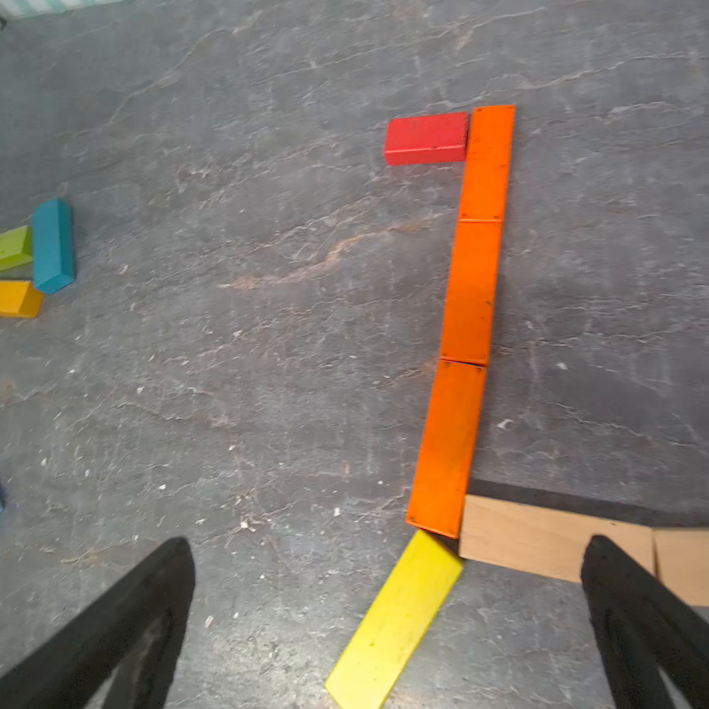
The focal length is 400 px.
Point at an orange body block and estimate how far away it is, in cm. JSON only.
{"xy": [459, 380], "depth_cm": 23.4}
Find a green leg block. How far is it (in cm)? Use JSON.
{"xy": [6, 249], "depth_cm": 38.3}
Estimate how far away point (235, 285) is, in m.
0.316
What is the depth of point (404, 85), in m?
0.331
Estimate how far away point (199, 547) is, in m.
0.261
